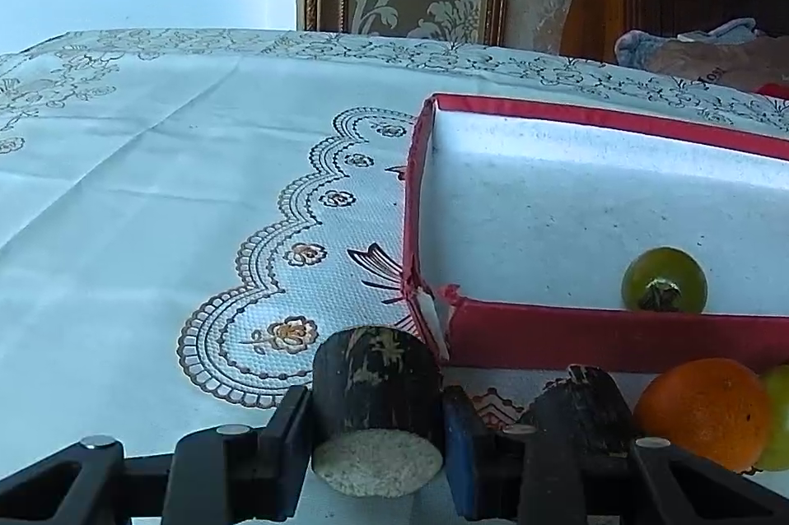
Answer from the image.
**The dark sugarcane stub seen at (374, 375) — how wide is it in reality?
A: 0.5 inches
B: 1.1 inches**
B

**From the image, estimate how long the dark sugarcane stub seen at (374, 375) really is.
A: 4.8 inches
B: 1.6 inches
C: 2.7 inches
D: 0.9 inches**
B

**How far into the scene is the red-rimmed white tray seen at (529, 205), counting from the camera?
A: 12.0 inches
B: 102.8 inches
C: 50.2 inches
D: 24.5 inches**
A

**Estimate the distance from the camera to the dark sugarcane stub seen at (374, 375).
A: 24.6 inches
B: 14.8 inches
C: 5.4 inches
D: 8.9 inches**
C

